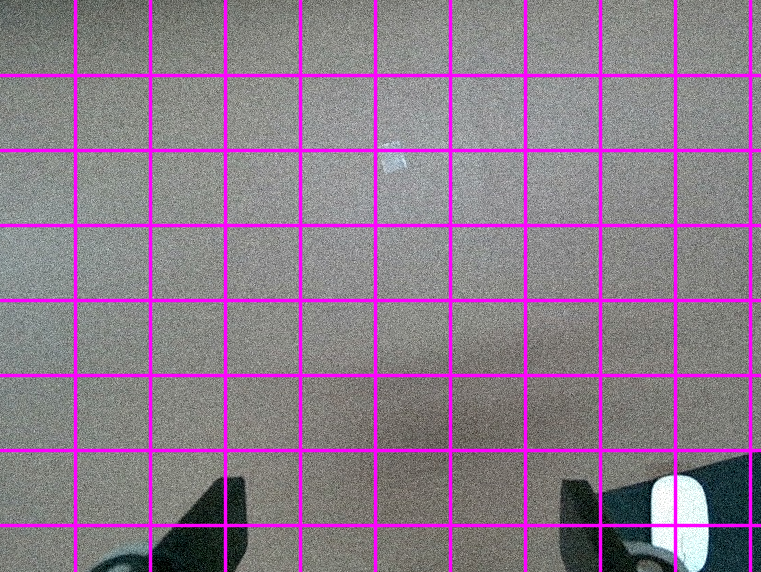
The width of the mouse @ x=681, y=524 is 6 cm.
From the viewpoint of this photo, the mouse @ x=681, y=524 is 56 cm away.
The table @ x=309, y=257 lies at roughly 57 cm from the camera.
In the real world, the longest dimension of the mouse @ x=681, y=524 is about 9 cm.
